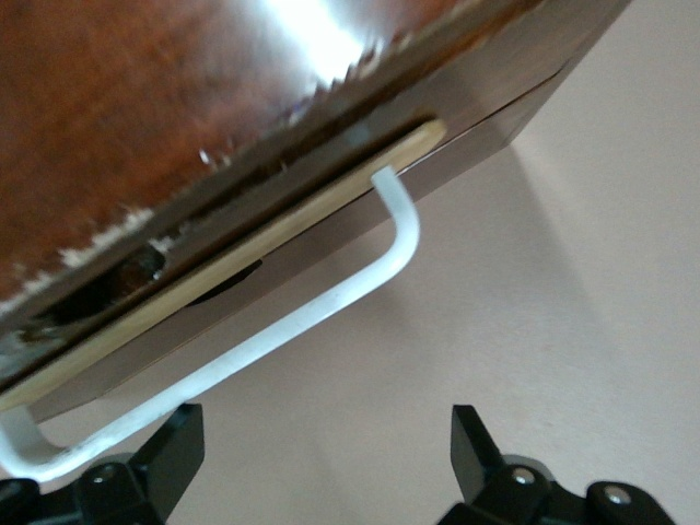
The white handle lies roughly 10cm from the fingertips.
